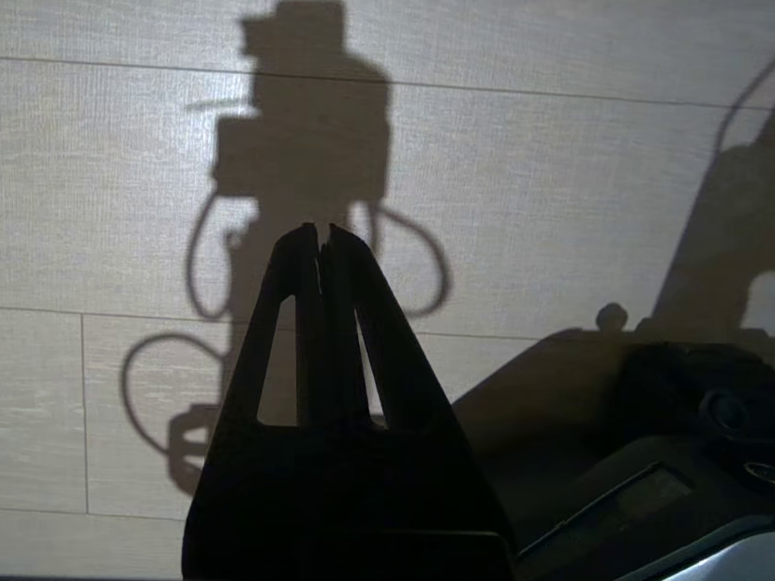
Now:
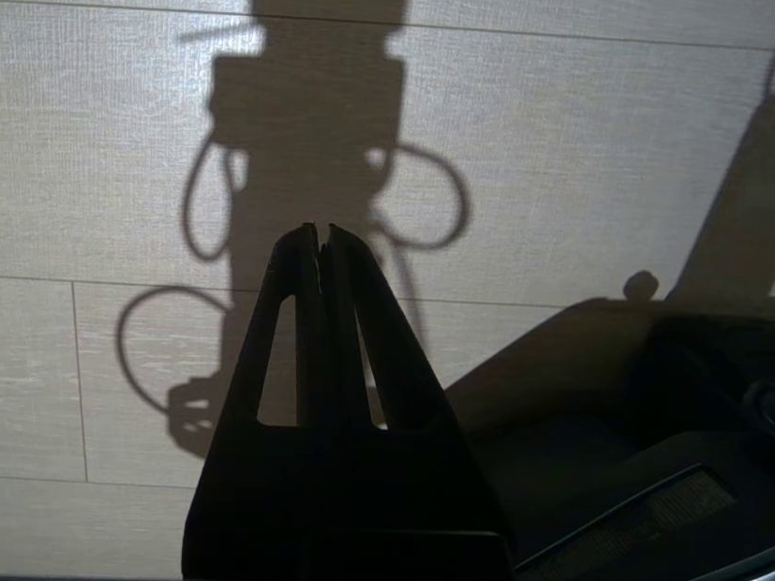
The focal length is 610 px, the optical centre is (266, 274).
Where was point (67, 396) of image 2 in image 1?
[72, 426]
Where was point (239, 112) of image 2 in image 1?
[239, 159]
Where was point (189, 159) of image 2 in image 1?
[194, 204]
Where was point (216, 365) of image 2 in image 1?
[215, 395]
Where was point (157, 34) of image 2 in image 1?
[167, 89]
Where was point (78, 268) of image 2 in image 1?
[88, 301]
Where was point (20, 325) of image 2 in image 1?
[30, 356]
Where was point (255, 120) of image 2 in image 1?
[253, 166]
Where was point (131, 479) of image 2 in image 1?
[131, 511]
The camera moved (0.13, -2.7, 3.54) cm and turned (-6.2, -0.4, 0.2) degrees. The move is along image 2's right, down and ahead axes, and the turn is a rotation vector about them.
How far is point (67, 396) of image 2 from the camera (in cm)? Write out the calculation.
Match in image 1: (72, 426)
Lens distortion: small
Corrected for the turn = (72, 426) rotated by (6.2, 0.4, -0.2) degrees = (81, 358)
Shift in y = 358 − 396 = -38 px
Pixels from centre = 358 − 274 = 84 px
Depth = (focal length × move down − pixels from centre × move ahead) / shift = (610 × (-2.7) − 84 × 3.54) / (-38) = (-1647 − 297.36) / (-38) = -1944.36 / (-38) = 51.2 cm
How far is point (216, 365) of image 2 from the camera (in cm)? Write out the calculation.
Match in image 1: (215, 395)
Lens distortion: small
Corrected for the turn = (215, 395) rotated by (6.2, 0.4, -0.2) degrees = (220, 328)
Shift in y = 328 − 365 = -37 px
Pixels from centre = 328 − 274 = 54 px
Depth = (focal length × move down − pixels from centre × move ahead) / shift = (610 × (-2.7) − 54 × 3.54) / (-37) = (-1647 − 191.16) / (-37) = -1838.16 / (-37) = 49.7 cm
